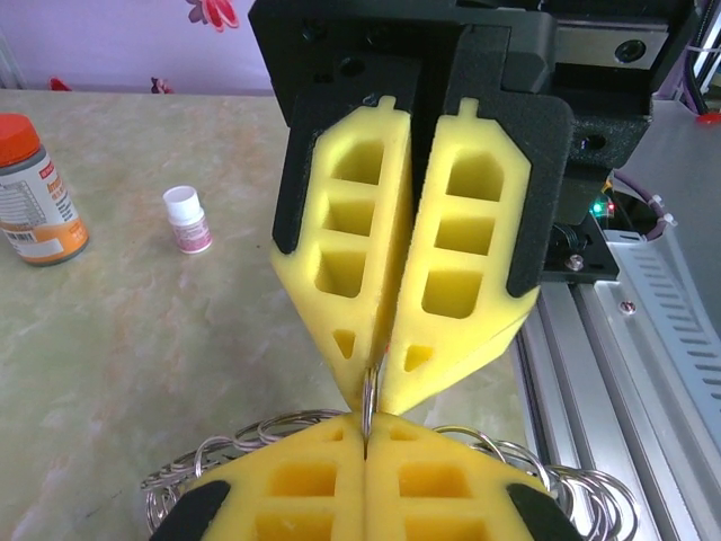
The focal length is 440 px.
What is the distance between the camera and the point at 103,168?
0.49 metres

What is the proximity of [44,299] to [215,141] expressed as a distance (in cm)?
27.6

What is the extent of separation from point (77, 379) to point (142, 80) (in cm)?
58.7

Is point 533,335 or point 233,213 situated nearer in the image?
point 533,335

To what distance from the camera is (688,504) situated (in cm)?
22.4

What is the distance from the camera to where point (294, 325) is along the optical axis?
0.32m

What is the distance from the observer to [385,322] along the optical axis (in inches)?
3.96

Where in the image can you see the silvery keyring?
(368, 392)

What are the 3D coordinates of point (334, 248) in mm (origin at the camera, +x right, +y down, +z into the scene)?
(-6, -5, 94)

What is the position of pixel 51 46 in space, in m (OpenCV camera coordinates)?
(-0.479, -0.346, 0.679)

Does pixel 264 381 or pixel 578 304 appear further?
pixel 578 304

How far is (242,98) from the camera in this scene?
639 millimetres

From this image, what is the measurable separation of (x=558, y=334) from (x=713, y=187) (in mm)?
297

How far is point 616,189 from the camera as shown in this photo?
1.444ft

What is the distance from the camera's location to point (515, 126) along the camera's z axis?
0.09 metres

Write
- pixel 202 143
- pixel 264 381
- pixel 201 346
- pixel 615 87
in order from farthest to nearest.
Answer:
1. pixel 202 143
2. pixel 201 346
3. pixel 264 381
4. pixel 615 87

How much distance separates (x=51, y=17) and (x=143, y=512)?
2.444 ft

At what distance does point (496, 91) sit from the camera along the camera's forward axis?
0.09 metres
